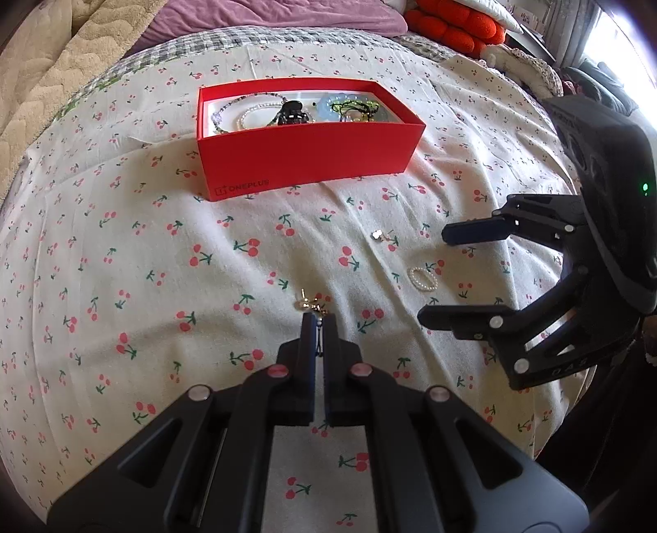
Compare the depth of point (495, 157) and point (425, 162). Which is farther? Point (495, 157).
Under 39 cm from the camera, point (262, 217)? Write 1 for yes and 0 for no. 1
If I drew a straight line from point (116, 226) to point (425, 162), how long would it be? Approx. 28.8 cm.
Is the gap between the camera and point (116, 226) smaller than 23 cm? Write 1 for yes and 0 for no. 1
